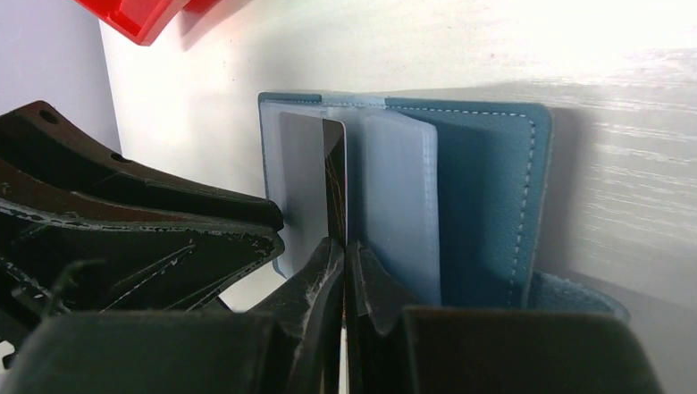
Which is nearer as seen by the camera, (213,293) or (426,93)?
(426,93)

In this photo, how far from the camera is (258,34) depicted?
20.4 cm

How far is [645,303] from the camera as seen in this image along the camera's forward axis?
0.087m

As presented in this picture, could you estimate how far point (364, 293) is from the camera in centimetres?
8.9

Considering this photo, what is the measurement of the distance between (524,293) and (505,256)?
0.010 metres

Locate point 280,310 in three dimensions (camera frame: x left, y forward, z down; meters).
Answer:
(0.014, 0.078, 0.023)

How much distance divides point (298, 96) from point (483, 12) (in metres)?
0.099

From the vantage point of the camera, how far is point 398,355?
4.2cm

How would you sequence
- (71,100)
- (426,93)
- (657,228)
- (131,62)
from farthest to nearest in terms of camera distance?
(71,100) → (131,62) → (426,93) → (657,228)

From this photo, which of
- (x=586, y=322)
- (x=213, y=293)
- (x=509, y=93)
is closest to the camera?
(x=586, y=322)

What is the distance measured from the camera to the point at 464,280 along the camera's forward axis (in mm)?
116

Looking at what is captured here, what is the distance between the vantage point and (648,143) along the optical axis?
82mm

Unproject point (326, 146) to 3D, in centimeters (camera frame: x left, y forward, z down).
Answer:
(0.8, 14.6, -1.9)

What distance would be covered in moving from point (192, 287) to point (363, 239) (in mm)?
82

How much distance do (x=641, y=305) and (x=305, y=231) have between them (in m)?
0.123

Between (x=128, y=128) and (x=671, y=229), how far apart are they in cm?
60.4

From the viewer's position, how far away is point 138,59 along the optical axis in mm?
420

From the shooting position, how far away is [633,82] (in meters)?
0.082

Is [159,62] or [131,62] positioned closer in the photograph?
[159,62]

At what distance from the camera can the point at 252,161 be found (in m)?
0.240

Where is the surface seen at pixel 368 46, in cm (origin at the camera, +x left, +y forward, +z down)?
(-0.7, 14.3, -5.6)

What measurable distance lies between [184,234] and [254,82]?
0.331 ft

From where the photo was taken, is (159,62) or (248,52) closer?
(248,52)
